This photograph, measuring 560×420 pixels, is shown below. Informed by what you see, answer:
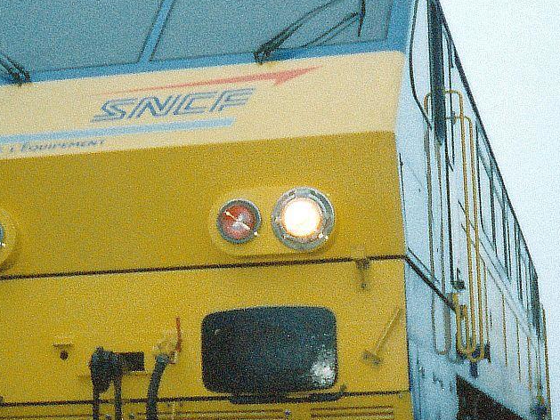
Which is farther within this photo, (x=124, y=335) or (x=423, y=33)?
(x=423, y=33)

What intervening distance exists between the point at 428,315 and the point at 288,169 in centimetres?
96

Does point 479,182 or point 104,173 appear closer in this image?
point 104,173

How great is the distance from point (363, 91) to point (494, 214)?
14.6 feet

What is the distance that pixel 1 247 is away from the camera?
474cm

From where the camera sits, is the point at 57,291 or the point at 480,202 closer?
the point at 57,291

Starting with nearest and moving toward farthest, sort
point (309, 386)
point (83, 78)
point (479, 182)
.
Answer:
point (309, 386) < point (83, 78) < point (479, 182)

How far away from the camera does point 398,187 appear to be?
4.57 metres

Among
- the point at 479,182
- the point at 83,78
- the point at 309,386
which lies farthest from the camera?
the point at 479,182

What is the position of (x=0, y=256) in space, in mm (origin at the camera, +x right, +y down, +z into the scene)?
(-1126, 189, 4742)

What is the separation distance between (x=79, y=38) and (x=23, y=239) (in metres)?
1.20

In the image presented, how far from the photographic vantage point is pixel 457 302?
6.02 meters

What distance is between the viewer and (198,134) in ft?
15.7

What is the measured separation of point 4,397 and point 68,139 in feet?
3.55

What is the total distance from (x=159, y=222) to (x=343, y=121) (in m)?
0.83

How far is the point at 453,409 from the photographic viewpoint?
5606mm

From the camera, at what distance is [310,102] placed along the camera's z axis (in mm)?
4825

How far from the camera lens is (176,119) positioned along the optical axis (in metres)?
4.92

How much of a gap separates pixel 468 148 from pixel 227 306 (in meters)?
3.03

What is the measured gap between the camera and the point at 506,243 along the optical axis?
10077 millimetres

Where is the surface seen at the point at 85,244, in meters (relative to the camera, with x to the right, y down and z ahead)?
(-0.79, 0.14, 4.80)

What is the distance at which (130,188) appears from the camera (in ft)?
15.6

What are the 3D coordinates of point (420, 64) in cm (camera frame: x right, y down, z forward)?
(66, -69, 567)
